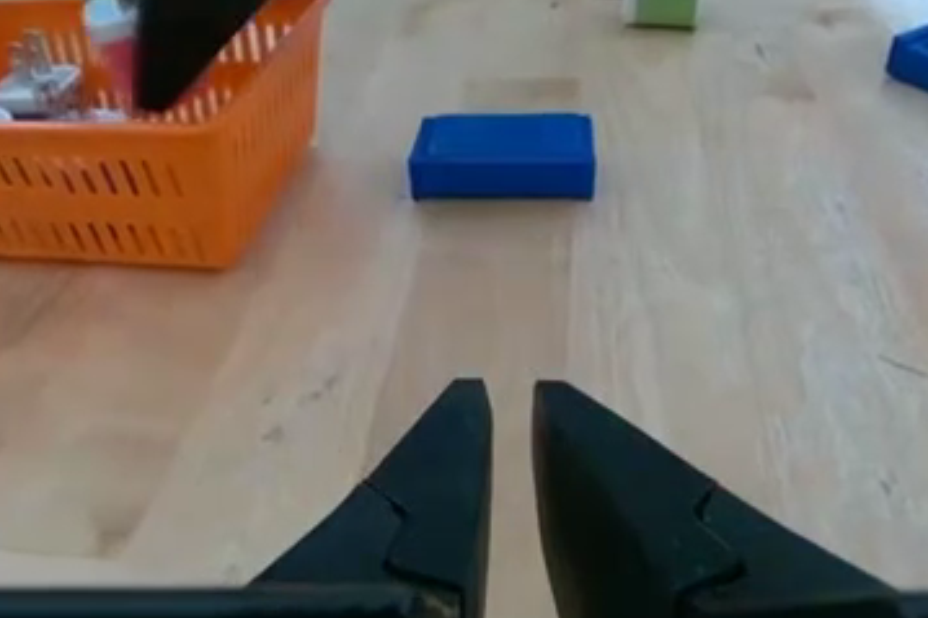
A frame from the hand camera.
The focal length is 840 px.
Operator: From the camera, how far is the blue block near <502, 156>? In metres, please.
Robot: About 0.277 m.
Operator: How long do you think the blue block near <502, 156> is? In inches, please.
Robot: About 2.4 in.
